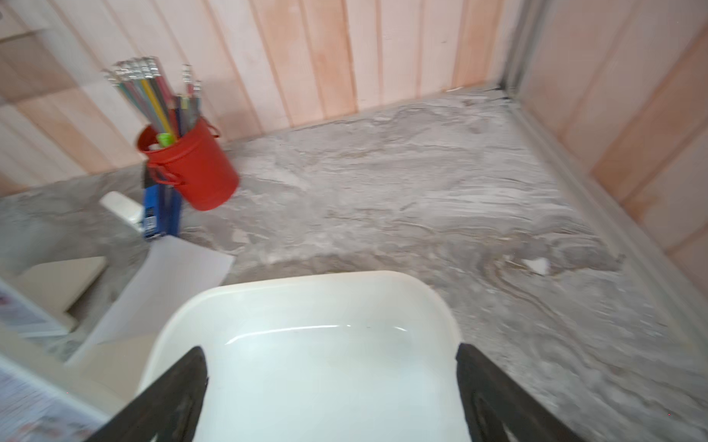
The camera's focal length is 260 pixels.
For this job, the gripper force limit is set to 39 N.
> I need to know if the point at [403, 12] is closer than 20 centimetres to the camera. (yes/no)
no
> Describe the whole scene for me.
A grey marbled surface meets a wall of pinkish wood-look panels, with a light frame running down the right side. Near the upper left stands a red bucket full of pencils, with blue and white items and a sheet of paper close by. A shiny white container fills the lower middle, between two dark gripper fingers.
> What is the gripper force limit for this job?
The gripper force limit is 39 N.
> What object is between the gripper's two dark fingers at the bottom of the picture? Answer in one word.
Tray
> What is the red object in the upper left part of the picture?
A small bucket of pencils
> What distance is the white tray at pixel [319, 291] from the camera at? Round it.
about 23 centimetres
